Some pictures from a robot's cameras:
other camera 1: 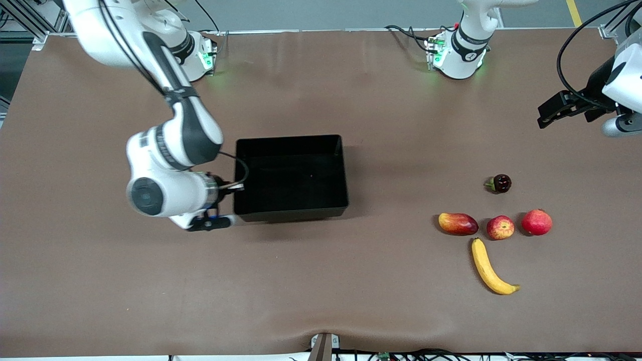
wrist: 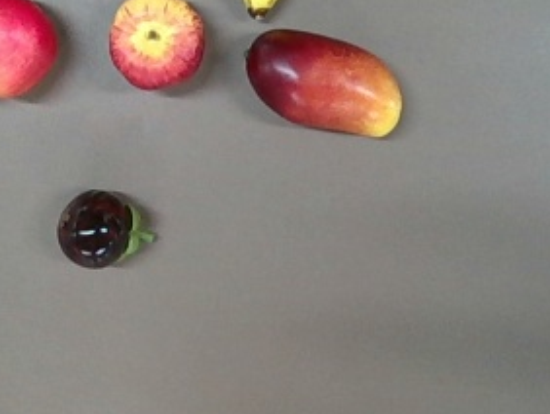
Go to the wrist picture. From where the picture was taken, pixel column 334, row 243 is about 24.8 in away.
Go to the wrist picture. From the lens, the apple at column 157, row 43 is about 21.3 in away.
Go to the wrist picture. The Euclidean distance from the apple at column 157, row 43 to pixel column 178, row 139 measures 3.8 in.
